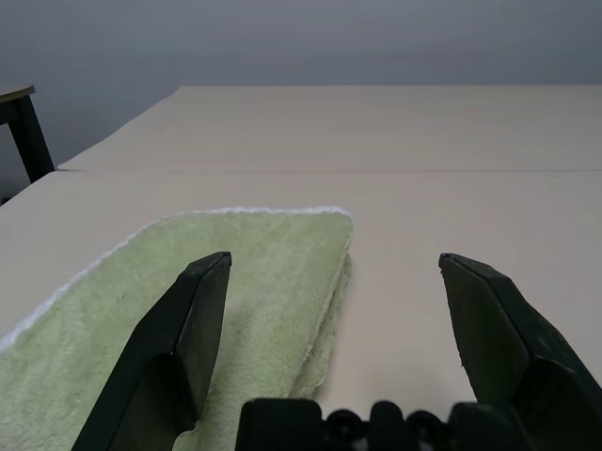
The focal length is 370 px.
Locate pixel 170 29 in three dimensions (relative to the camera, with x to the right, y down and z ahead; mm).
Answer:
(-344, -538, 976)

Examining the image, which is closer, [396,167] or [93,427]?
[93,427]

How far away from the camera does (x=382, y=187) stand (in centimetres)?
39.4

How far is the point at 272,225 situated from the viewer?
22.6 centimetres

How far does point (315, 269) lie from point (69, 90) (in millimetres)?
1282

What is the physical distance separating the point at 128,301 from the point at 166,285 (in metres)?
0.018

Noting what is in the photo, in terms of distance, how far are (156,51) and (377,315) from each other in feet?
3.474

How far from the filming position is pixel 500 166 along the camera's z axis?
44.9 centimetres

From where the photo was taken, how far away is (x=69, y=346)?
0.151 meters

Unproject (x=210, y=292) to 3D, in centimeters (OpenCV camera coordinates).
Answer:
(-2.4, 1.7, 10.0)

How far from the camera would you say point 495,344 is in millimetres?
86

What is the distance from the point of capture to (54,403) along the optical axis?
13.6cm

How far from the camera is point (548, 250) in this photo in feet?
0.953

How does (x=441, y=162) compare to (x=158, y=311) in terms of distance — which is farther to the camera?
(x=441, y=162)

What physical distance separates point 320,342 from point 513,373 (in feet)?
0.378

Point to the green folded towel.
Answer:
(234, 283)

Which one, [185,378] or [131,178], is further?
[131,178]

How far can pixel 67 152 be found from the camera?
4.256ft
